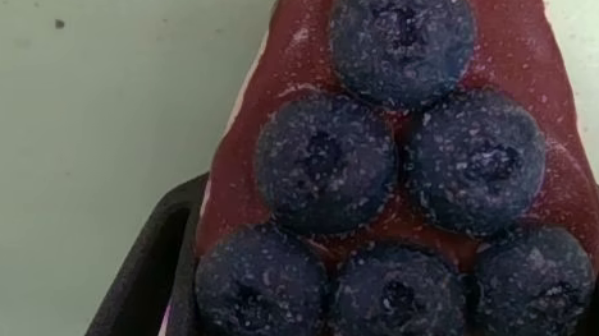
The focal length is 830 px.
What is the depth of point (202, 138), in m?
0.141
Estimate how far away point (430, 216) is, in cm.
9.9
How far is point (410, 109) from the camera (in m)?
0.098
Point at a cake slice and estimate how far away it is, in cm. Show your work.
Pixel: (398, 244)
Edges: (232, 119), (575, 119)
Apparent size = 575 - 232 = 343 px
True size ~ 4.2 cm
Depth = focal length * true size / apparent size = 830 * 4.2 / 343 = 10.2 cm
